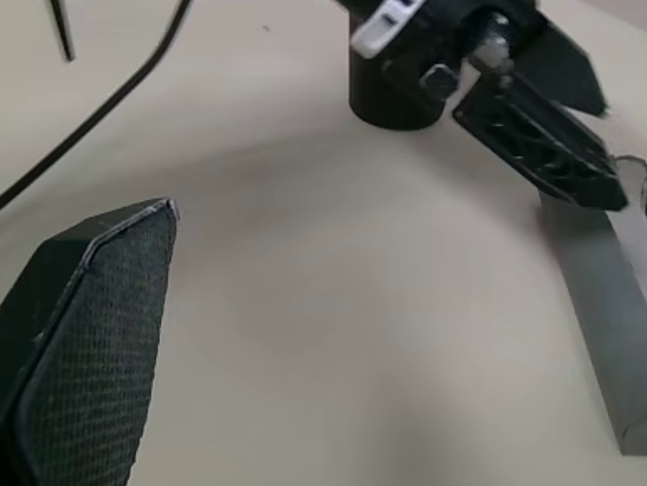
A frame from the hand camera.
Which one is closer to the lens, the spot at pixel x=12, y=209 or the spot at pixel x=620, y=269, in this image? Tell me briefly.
The spot at pixel x=620, y=269 is closer.
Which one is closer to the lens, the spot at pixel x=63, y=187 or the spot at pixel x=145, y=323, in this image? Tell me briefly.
The spot at pixel x=145, y=323 is closer.
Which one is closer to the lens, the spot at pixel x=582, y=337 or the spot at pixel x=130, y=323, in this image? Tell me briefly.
The spot at pixel x=130, y=323 is closer.
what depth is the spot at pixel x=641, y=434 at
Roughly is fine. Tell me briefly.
Looks like 215 millimeters.
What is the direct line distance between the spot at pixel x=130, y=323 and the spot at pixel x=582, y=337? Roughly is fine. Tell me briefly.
It's about 220 millimeters.
